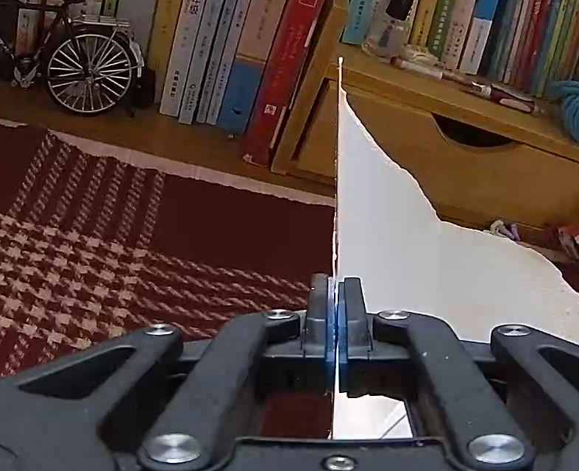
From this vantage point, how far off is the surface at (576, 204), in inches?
16.4 in

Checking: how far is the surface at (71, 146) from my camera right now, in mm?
330 mm

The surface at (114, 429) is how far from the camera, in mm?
71 mm

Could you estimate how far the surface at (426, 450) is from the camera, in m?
0.064 m

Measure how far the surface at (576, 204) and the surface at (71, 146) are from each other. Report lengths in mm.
391 mm

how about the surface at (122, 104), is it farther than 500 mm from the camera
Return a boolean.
false

